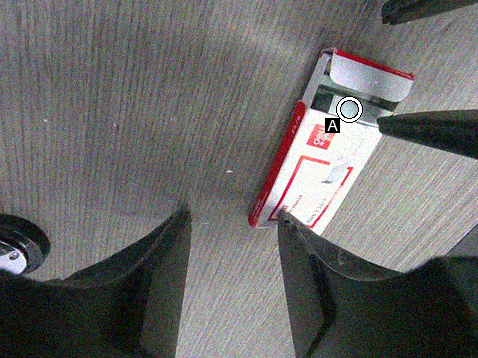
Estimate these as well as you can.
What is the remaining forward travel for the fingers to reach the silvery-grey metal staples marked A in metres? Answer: 0.014m
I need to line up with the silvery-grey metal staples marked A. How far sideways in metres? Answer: right by 0.047m
